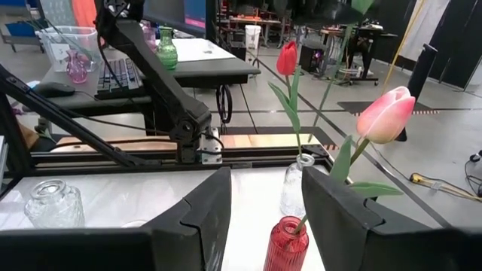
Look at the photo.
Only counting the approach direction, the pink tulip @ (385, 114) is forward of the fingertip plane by 3.1 inches.
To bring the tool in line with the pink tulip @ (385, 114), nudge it right.
